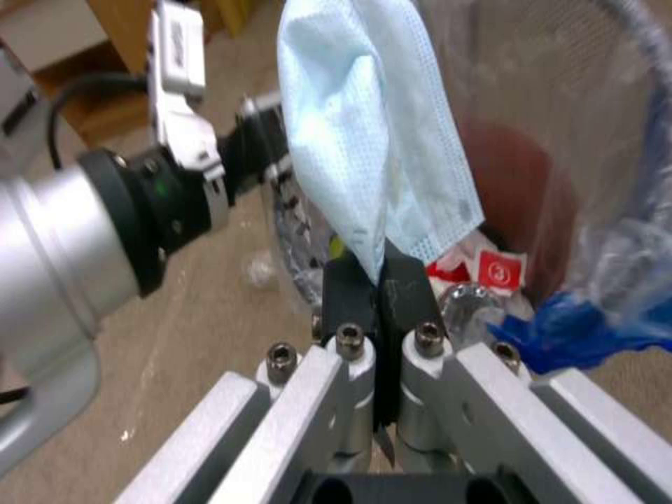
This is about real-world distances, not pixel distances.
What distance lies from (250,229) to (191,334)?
0.836 feet

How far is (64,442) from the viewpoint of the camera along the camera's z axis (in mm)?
739

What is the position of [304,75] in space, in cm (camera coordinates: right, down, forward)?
(-1.1, -4.6, 11.8)

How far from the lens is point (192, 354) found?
31.03 inches

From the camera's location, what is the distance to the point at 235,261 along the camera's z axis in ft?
2.928

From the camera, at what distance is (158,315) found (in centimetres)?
87.5

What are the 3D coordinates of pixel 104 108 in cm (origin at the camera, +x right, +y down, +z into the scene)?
(-94.2, -44.1, 137.5)

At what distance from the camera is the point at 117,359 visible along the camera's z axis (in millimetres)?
835

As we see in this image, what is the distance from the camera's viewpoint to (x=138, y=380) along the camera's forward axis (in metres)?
0.787

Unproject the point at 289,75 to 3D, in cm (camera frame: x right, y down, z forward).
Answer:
(-1.6, -4.6, 11.8)

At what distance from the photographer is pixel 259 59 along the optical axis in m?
1.377

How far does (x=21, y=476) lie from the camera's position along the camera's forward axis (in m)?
0.724

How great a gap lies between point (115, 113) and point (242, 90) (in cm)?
53.0

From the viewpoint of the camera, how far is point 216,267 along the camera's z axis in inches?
35.58

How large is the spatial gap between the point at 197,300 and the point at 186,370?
144 mm

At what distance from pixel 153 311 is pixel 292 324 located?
0.403m
